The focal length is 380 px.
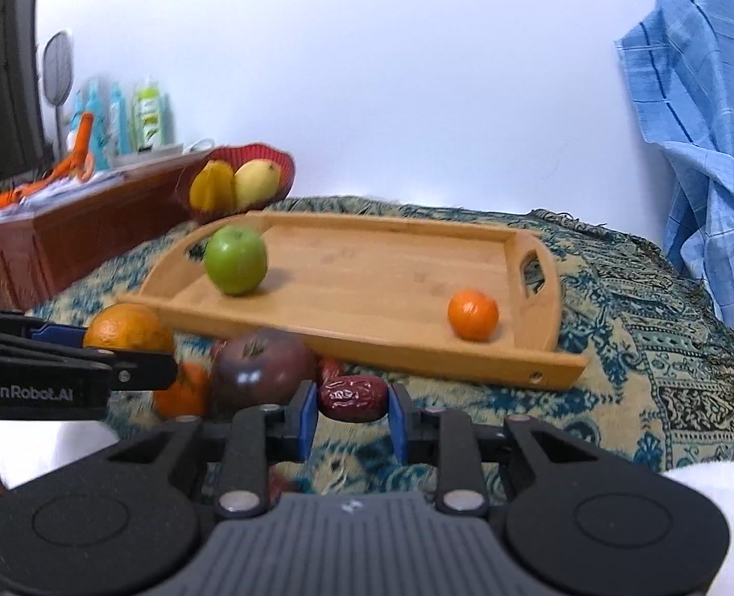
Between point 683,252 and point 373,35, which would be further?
point 373,35

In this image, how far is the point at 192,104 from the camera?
826 mm

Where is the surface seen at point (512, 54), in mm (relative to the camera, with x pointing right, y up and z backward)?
(286, 471, -599)

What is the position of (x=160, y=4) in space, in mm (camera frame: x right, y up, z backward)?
(-559, 812, -707)

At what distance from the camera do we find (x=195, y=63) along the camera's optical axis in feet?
2.530

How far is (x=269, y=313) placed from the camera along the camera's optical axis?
31.1 cm

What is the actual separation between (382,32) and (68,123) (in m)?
0.793

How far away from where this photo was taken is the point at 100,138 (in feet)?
1.999

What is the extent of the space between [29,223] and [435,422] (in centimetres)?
60.1

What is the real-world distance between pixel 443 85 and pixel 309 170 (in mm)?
349

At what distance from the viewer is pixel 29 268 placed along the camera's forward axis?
1.490ft

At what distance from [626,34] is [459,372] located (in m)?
0.741

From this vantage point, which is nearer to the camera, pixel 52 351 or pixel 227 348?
pixel 52 351

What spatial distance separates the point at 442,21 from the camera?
60.6 cm

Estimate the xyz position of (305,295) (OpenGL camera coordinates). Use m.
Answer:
(-0.054, 0.002, -0.338)

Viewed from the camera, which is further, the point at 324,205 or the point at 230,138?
the point at 230,138

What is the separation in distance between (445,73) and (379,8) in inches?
7.79

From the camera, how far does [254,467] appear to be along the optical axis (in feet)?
0.224

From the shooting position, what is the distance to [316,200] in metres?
0.585

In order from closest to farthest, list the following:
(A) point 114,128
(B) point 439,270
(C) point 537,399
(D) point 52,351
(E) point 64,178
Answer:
(D) point 52,351, (C) point 537,399, (B) point 439,270, (E) point 64,178, (A) point 114,128

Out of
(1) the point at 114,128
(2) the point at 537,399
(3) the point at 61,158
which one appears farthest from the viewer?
(3) the point at 61,158

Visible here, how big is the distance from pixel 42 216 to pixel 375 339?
51.9cm

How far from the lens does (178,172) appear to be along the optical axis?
668mm
